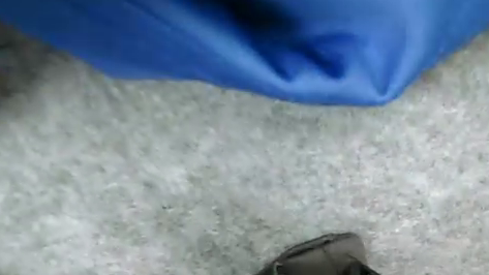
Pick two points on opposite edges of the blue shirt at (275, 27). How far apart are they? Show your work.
Physical span: about 9.0 cm
Edges: (17, 27), (486, 27)
Apparent span = 486 - 17 = 469 px
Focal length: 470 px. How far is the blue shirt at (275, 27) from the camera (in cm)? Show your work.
Depth = focal length * physical span / apparent span = 470 * 9.0 / 469 = 9.0 cm
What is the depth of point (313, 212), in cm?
13.0
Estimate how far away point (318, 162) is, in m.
0.124
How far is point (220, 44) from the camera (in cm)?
8.1
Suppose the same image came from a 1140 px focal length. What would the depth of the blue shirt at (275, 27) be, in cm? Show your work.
Depth = focal length * physical span / apparent span = 1140 * 9.0 / 469 = 21.9 cm
